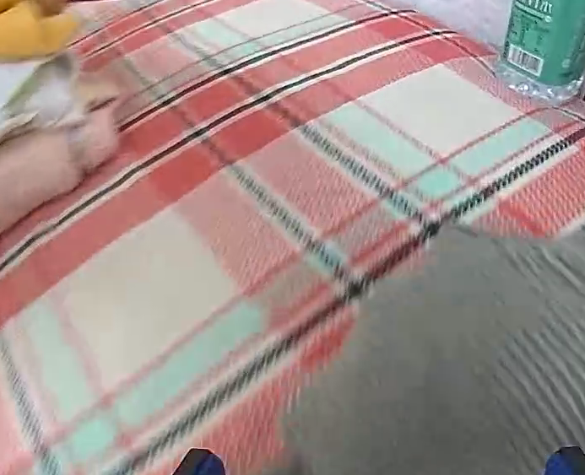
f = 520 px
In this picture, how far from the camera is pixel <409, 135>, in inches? 12.4 inches.
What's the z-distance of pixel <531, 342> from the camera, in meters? It's about 0.170 meters away.
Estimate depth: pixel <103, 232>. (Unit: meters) Pixel <103, 232> sits about 0.289 meters away.
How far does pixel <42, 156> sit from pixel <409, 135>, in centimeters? Straight line: 22.1 centimeters.
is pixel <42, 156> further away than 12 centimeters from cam yes
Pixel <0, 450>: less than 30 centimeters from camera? yes
